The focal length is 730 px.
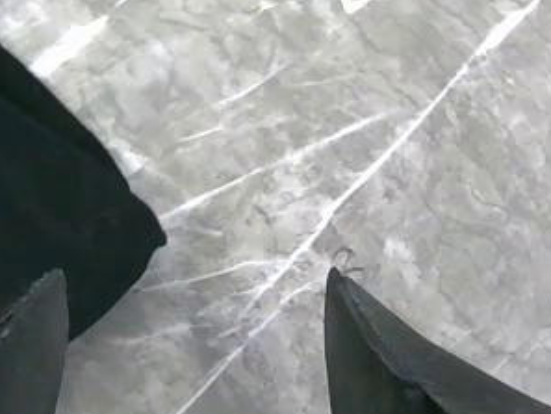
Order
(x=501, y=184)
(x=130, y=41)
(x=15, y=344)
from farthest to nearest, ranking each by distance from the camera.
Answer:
(x=501, y=184)
(x=130, y=41)
(x=15, y=344)

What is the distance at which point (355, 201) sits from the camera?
25.2cm

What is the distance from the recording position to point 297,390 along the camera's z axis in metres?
0.25

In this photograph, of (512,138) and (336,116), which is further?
(512,138)

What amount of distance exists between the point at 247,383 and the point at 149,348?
1.39 inches

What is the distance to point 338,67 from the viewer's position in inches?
9.77

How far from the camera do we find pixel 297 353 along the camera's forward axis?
0.25m

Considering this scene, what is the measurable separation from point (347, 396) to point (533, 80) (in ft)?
0.63

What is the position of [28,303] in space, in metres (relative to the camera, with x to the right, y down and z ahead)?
(-0.042, 0.016, 0.122)

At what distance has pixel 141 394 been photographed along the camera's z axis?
229 millimetres

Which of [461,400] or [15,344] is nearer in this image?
[461,400]

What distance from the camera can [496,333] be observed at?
27.1 cm

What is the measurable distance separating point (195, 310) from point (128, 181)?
0.154ft

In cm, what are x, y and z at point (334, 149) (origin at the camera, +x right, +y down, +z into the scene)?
(2.0, -1.9, 24.8)

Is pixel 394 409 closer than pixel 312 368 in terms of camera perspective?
Yes

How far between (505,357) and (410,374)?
0.639 feet

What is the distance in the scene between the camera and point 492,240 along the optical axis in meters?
0.27

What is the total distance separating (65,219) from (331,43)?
10.6cm

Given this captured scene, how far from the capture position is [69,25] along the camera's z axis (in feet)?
0.72

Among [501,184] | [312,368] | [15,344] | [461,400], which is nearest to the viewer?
[461,400]

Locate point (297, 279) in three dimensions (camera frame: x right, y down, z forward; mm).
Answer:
(7, 24, 245)

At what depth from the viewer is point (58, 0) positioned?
217 millimetres

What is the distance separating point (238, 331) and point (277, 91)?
0.08 meters
